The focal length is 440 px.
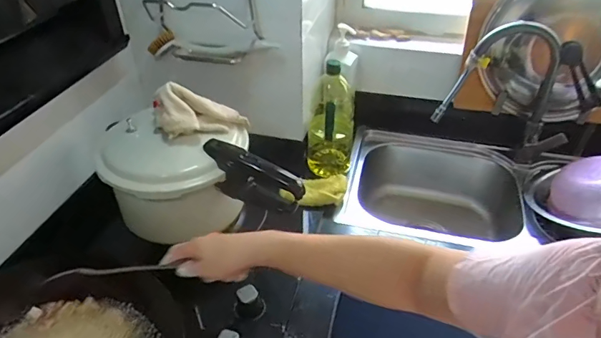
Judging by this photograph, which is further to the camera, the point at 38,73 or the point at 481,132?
the point at 481,132

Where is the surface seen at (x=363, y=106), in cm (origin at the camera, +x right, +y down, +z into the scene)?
(17.5, -17.5, 123.4)

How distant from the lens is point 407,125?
128.6 cm

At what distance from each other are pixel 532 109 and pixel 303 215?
0.73 metres

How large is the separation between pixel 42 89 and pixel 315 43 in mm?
719

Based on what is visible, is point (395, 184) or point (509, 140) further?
point (395, 184)

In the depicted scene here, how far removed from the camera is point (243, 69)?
3.417ft

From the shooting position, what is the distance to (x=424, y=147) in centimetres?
131.5

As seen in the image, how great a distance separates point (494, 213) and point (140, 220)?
3.469 feet

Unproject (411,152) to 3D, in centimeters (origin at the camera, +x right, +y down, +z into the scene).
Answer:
(33.2, -4.8, 132.3)

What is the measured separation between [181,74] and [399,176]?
0.71 m

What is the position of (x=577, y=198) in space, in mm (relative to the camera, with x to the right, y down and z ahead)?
(661, 69, 1053)

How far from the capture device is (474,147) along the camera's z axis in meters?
1.30

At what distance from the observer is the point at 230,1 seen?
2.934 ft

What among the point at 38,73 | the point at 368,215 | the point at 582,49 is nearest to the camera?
the point at 38,73

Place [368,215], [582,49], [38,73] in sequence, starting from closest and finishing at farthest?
[38,73] < [368,215] < [582,49]

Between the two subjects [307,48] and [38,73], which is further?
[307,48]

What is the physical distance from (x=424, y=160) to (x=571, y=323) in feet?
3.53

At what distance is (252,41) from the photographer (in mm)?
953

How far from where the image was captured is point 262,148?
1186 millimetres

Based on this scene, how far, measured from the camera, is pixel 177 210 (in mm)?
773

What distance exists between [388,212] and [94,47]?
0.97m

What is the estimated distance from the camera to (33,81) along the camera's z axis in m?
0.91
